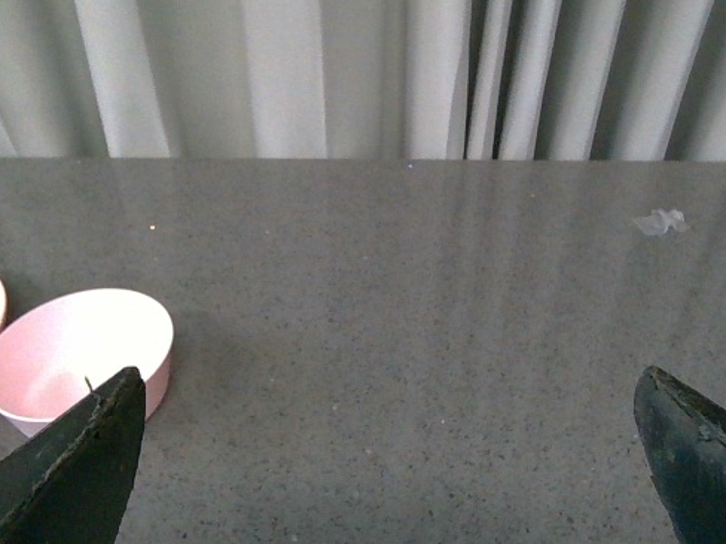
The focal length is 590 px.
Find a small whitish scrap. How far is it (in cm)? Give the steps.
Position in the image: (653, 225)
Edges: (635, 222), (686, 222)
Size in pixels = 686 − 635 = 51 px
Actual size ≈ 5.0 cm
Distance from the camera = focal length × actual size ÷ size in pixels = 590 × 5.0 ÷ 51 = 57.8 cm
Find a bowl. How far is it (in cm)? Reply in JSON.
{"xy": [75, 341], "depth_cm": 42.5}
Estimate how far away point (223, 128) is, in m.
0.72
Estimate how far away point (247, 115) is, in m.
0.70
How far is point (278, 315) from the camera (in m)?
0.47
